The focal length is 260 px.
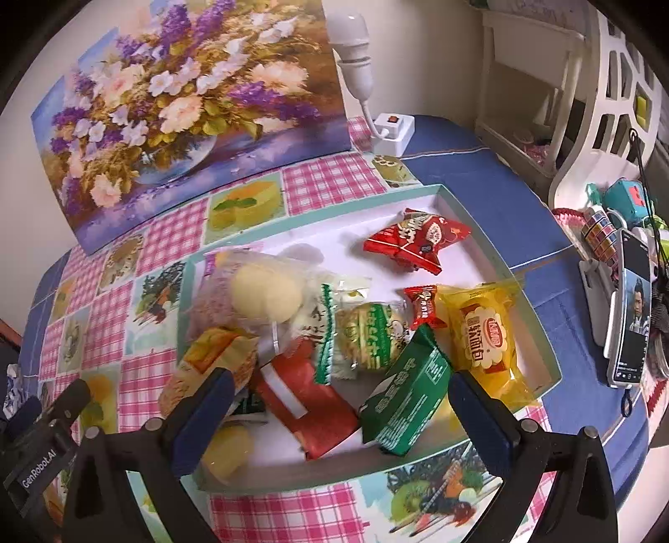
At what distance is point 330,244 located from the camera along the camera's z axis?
261 mm

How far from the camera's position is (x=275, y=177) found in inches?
13.66

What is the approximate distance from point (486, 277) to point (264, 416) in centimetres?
22.5

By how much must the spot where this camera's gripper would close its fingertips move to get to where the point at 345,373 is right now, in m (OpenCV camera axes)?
(0.004, 0.021, 0.052)

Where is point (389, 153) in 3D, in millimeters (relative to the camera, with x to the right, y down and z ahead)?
(76, -214, 342)

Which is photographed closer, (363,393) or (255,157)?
(363,393)

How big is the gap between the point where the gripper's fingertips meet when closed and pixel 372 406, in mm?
42

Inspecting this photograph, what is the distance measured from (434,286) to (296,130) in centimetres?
30.3

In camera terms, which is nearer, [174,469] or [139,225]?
[174,469]

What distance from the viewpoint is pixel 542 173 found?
0.300 meters

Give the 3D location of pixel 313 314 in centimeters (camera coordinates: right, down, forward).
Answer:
(-2.0, 1.6, 19.9)

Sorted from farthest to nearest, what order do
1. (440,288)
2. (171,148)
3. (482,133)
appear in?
(482,133) > (171,148) > (440,288)

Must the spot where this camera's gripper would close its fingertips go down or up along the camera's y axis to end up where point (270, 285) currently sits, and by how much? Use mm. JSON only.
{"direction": "up", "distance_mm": 43}

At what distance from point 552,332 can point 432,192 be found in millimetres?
197

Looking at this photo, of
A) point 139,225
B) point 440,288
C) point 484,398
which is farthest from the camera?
point 139,225

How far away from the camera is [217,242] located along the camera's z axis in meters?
0.291

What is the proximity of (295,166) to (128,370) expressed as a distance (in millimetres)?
363

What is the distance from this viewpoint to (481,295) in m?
0.163

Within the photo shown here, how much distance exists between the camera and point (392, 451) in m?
0.137

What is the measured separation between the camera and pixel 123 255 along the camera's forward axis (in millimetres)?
322

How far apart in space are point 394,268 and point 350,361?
0.355 feet

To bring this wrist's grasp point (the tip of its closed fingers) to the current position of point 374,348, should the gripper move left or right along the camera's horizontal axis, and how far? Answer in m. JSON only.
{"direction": "right", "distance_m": 0.023}

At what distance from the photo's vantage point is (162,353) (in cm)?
22.2

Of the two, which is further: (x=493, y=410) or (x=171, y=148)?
(x=171, y=148)

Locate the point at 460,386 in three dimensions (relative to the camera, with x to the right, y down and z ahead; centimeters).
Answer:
(4.8, 3.6, 8.9)

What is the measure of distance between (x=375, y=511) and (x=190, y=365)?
16.2 centimetres

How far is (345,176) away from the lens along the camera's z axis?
1.066 ft
